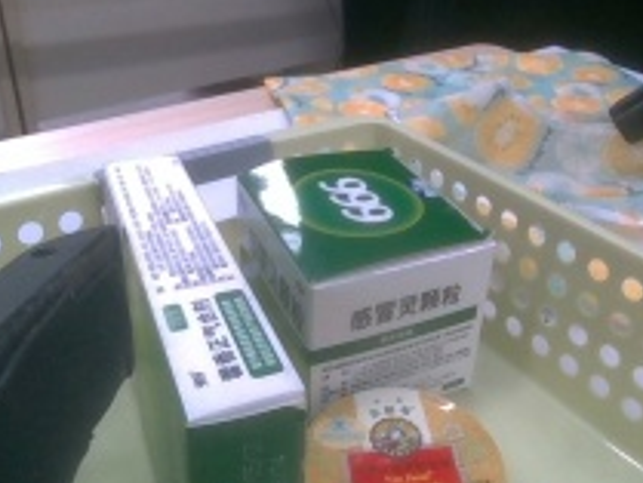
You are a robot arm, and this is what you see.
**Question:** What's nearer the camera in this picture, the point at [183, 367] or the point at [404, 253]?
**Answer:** the point at [183, 367]

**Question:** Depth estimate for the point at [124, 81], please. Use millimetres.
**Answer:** 1638mm

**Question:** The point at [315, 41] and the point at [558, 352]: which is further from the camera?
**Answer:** the point at [315, 41]

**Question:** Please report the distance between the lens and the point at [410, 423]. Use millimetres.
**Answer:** 241mm

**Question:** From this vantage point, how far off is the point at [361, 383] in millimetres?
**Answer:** 258mm

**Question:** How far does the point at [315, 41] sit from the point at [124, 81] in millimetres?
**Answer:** 557mm

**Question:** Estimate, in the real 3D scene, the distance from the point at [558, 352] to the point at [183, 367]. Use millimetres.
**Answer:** 174mm

